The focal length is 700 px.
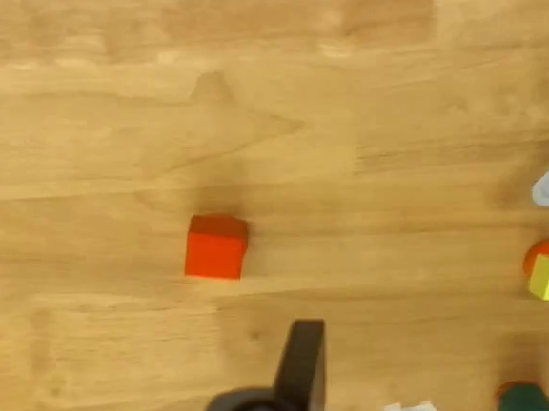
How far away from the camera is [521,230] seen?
0.462m

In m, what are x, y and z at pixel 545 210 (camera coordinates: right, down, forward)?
(0.184, 0.003, 0.458)

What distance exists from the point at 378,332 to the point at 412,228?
0.264ft

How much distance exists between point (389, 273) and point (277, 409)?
0.366 meters

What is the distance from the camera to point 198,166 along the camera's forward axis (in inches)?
17.69

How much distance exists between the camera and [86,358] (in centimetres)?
49.0

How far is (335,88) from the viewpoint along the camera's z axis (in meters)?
0.434

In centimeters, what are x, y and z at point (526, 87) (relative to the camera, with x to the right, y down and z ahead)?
(16.0, -7.6, 43.4)

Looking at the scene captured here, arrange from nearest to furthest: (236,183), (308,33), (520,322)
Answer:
(308,33)
(236,183)
(520,322)

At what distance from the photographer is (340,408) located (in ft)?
1.656

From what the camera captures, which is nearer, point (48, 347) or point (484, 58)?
point (484, 58)

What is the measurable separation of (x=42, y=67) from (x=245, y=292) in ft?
0.596

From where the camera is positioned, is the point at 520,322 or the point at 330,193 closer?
the point at 330,193

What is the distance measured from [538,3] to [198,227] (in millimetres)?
246

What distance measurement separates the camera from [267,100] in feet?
1.433

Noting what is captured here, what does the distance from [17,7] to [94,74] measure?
0.051m

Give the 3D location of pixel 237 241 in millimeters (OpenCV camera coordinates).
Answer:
(-21, 21, 417)

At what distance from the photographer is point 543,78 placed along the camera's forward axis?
1.417 feet

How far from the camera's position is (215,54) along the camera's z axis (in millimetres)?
429

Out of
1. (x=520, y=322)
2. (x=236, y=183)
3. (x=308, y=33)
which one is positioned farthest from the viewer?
(x=520, y=322)

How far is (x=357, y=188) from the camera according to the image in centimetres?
45.4

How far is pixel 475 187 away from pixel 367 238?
79mm

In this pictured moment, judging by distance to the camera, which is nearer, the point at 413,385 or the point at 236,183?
the point at 236,183
